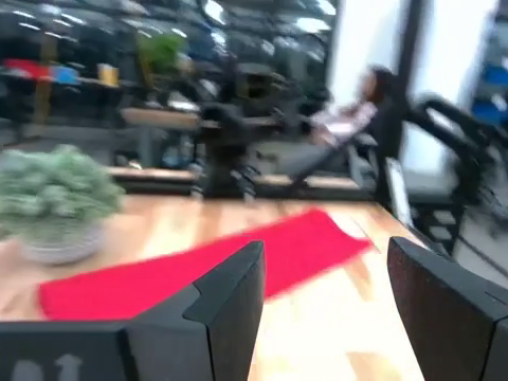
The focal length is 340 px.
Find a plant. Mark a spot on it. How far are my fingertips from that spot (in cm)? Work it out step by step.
Where the fingertips would meet: at (325, 253), depth ≈ 11.0 cm
Plant: at (43, 194), depth ≈ 37.8 cm
Ahead = object depth − fingertip depth = 37.8 − 11.0 = 26.8 cm
Right of the fingertips ≈ -28.8 cm
Down from the fingertips ≈ -1.9 cm
Total distance = √(ahead² + right² + down²) = √(26.8² + (-28.8)² + (-1.9)²) = 39.4 cm
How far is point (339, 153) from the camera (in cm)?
75.0
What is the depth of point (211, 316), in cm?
6.0
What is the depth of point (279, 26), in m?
3.83
